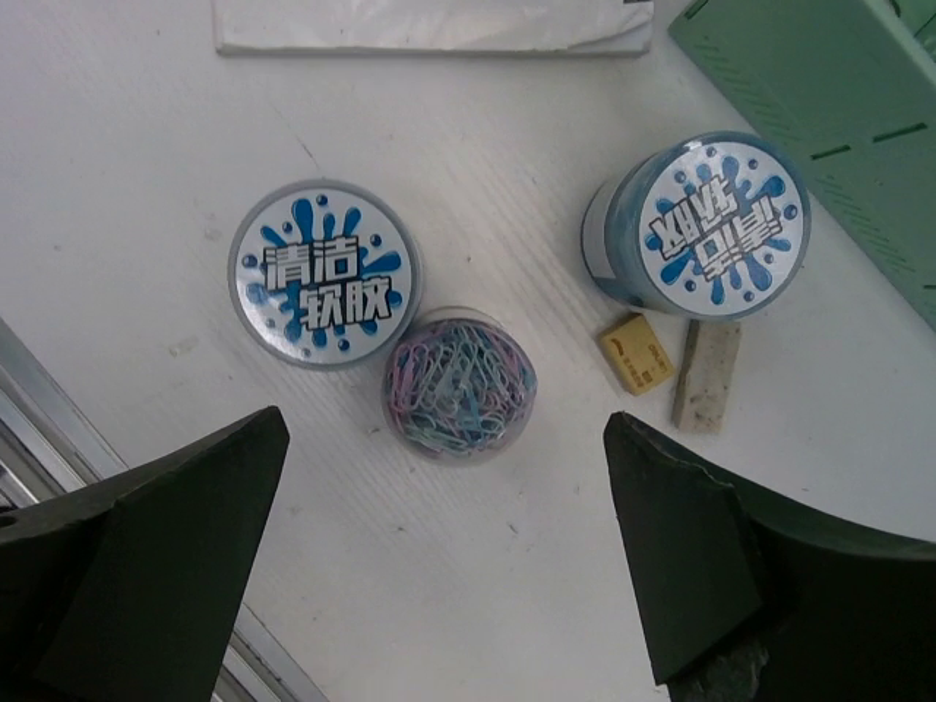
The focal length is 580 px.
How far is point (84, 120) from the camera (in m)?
0.24
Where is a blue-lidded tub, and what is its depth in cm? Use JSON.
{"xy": [699, 234], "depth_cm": 19.4}
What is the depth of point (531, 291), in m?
0.26
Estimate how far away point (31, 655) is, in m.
0.07
